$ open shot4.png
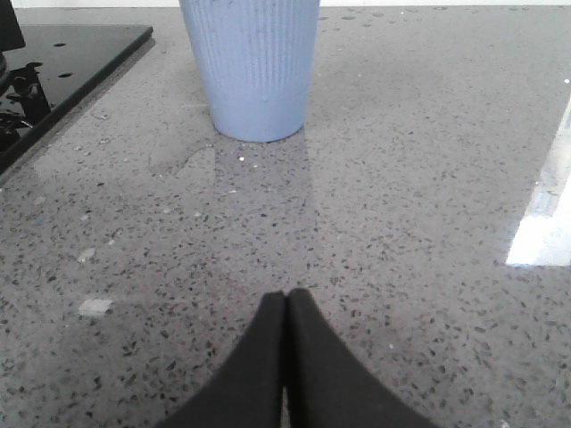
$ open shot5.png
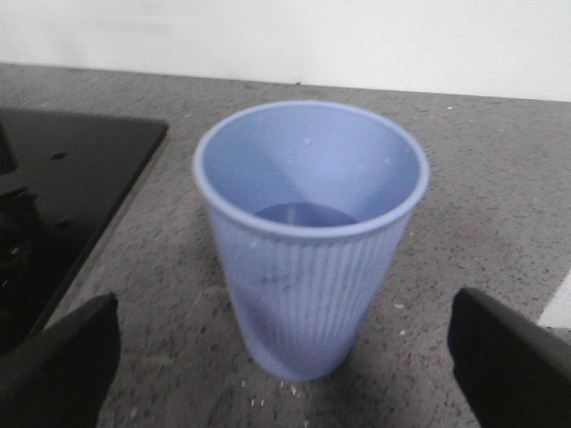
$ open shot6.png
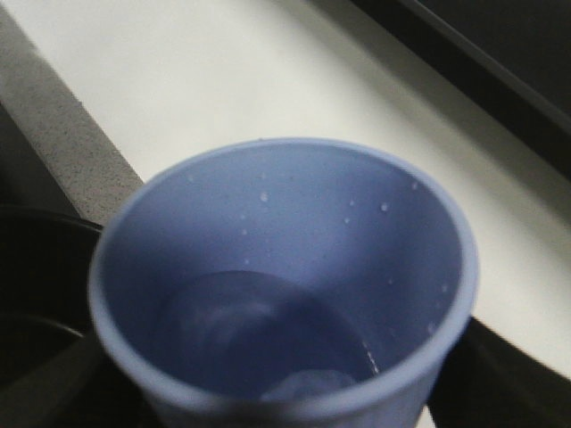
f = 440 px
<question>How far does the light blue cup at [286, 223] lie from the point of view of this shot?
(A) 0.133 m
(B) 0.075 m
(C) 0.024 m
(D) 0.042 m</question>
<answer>A</answer>
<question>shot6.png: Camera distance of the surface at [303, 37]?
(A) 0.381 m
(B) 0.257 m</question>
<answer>A</answer>
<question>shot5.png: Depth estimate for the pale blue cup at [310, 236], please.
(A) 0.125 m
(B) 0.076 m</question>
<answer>A</answer>
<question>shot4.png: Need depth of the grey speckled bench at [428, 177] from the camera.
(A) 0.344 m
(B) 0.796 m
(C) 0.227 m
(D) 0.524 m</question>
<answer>C</answer>
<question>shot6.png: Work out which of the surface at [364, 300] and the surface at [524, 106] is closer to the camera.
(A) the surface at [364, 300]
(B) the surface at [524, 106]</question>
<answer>A</answer>
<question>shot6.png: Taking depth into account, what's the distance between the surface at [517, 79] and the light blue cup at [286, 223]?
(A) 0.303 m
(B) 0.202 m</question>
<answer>B</answer>
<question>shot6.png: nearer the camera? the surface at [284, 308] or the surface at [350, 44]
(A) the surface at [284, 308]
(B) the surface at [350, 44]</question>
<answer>A</answer>
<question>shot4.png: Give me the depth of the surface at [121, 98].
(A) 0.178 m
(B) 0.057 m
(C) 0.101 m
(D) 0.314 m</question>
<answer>D</answer>
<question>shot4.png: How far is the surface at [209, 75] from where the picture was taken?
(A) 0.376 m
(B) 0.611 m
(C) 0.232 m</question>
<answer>C</answer>
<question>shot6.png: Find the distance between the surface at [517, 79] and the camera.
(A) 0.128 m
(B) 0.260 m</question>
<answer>B</answer>
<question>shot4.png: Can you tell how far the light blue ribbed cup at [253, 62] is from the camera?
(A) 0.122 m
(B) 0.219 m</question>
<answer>B</answer>
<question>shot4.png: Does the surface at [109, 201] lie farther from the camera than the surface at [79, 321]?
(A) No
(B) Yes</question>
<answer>B</answer>
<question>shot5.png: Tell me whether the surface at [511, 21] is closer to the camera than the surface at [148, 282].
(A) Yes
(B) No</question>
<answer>B</answer>
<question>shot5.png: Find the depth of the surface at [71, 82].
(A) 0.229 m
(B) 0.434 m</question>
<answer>B</answer>
